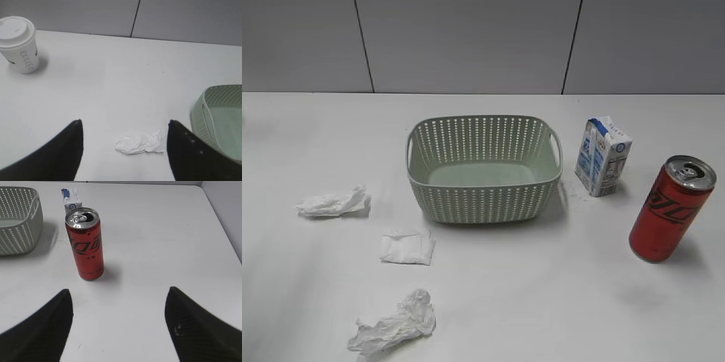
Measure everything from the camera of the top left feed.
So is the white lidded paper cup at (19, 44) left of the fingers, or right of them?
Left
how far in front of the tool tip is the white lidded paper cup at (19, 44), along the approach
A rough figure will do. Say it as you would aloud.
Twenty-seven centimetres
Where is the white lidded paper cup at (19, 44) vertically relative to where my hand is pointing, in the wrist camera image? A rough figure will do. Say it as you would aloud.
Two centimetres up
